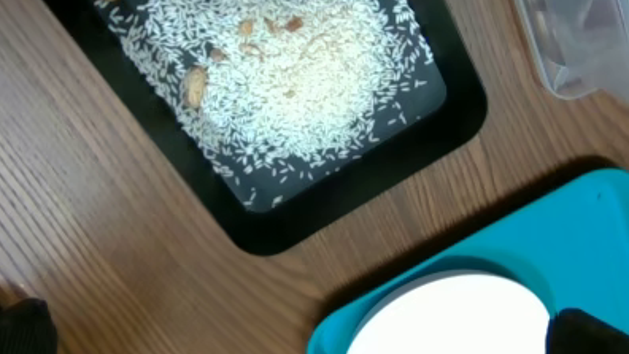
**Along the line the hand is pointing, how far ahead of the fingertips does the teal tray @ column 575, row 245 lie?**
28.1 centimetres

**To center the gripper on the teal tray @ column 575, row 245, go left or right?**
right

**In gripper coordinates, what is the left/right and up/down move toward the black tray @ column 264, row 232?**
left by 2.8 centimetres and down by 14.3 centimetres

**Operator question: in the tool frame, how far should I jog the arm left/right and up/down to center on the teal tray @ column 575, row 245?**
right by 22.8 centimetres and down by 19.2 centimetres

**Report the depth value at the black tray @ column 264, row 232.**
36.4 centimetres

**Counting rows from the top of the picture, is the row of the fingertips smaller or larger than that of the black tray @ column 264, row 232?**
larger

